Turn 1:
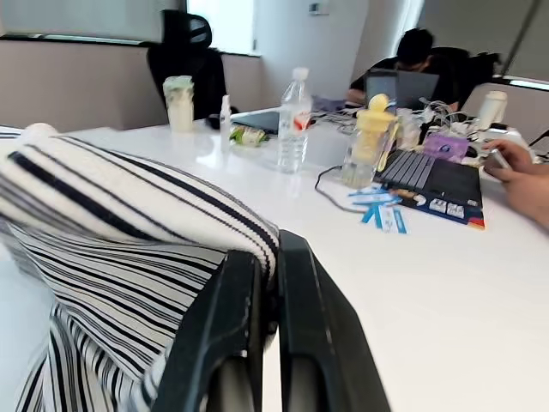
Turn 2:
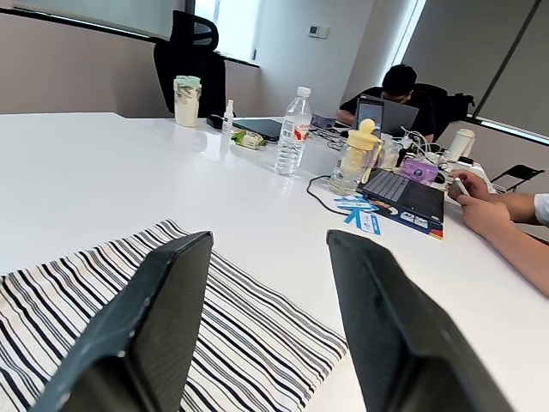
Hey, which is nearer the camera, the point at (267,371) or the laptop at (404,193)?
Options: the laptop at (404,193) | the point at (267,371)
the point at (267,371)
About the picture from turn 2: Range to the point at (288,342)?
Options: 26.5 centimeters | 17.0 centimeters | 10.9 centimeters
26.5 centimeters
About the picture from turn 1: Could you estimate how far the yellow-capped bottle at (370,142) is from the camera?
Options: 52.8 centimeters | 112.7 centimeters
52.8 centimeters
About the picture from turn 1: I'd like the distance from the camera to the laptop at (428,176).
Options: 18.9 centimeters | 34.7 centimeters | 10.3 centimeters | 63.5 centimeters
63.5 centimeters
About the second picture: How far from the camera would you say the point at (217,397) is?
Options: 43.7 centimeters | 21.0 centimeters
21.0 centimeters
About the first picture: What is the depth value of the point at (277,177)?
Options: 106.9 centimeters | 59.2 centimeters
59.2 centimeters
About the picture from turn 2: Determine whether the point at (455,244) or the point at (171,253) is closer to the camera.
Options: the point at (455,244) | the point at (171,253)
the point at (171,253)
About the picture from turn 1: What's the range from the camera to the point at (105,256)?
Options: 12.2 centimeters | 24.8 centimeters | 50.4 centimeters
12.2 centimeters
